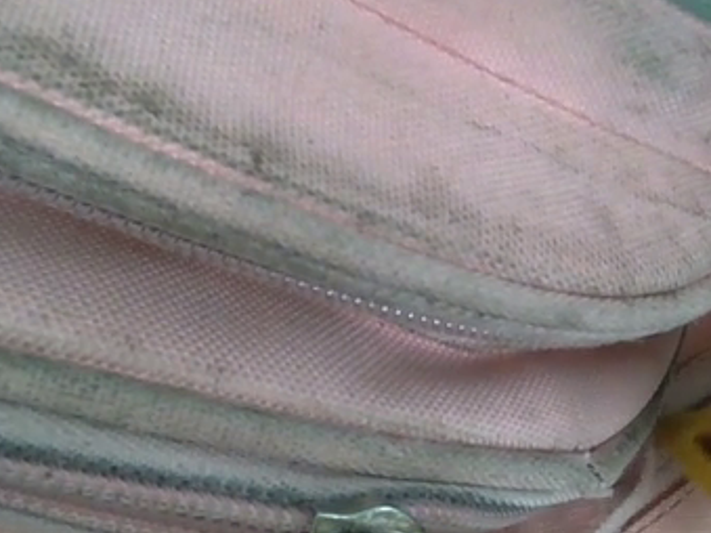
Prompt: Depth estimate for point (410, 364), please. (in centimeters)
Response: 8.3 centimetres

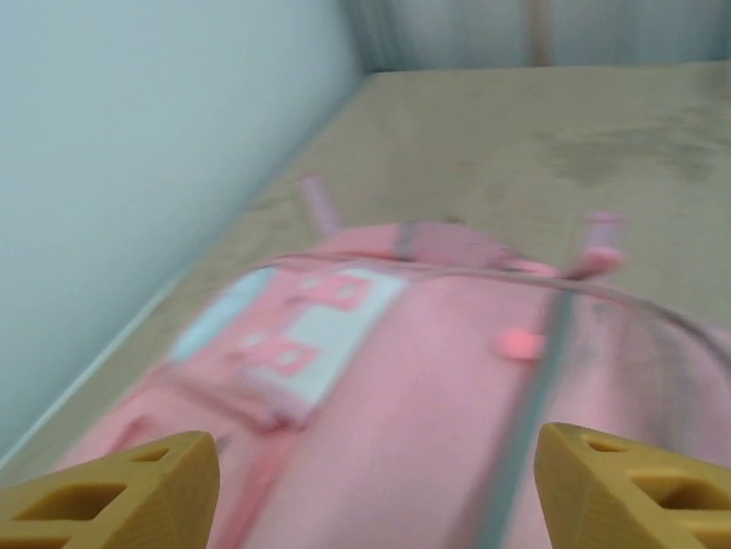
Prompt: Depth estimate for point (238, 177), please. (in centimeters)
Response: 68.2 centimetres

